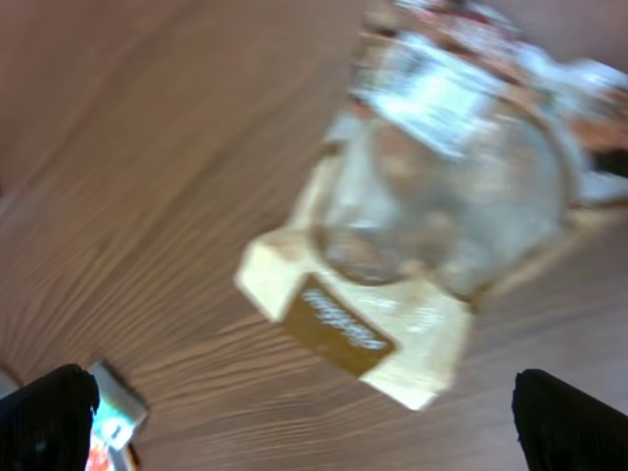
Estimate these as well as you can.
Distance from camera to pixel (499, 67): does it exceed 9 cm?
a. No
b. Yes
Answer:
b. Yes
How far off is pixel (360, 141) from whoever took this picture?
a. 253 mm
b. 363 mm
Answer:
a. 253 mm
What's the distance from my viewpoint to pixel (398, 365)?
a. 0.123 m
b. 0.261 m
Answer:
b. 0.261 m
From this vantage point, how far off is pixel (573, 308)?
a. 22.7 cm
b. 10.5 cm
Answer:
a. 22.7 cm
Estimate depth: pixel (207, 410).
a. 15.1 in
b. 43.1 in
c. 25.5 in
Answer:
a. 15.1 in
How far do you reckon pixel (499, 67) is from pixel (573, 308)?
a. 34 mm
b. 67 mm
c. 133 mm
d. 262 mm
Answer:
c. 133 mm
